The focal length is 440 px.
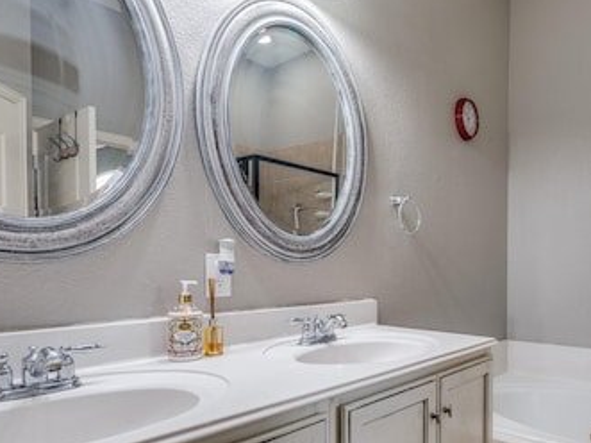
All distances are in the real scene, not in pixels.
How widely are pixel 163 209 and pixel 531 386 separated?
200 cm

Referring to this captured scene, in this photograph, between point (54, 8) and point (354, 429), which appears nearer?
point (354, 429)

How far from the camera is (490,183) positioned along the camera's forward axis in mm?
2387

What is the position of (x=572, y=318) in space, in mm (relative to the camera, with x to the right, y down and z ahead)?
(1533, 533, 2161)

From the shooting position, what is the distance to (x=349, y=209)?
1616 mm

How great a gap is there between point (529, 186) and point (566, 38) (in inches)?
32.2

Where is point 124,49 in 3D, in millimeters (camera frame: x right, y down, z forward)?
(-386, -394, 1216)

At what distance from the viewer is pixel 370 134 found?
1.76m

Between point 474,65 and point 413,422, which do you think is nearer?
point 413,422

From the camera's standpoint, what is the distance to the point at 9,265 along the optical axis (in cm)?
99

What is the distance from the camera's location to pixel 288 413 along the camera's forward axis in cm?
76

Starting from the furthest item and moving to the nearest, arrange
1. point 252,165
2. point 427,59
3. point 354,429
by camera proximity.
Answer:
point 427,59 → point 252,165 → point 354,429

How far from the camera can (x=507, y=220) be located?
2497 mm

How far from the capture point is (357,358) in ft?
4.39

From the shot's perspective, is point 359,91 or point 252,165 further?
point 359,91

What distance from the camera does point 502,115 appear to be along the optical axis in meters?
2.53

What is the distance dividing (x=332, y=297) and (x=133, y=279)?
667 mm

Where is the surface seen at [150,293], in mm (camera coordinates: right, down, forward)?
(-342, 189, 1157)

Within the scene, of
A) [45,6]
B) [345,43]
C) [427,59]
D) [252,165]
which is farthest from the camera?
[427,59]

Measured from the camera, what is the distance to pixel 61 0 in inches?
45.4

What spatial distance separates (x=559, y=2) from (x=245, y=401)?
2766 mm

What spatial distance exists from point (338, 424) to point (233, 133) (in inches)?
34.6

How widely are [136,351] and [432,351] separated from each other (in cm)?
72
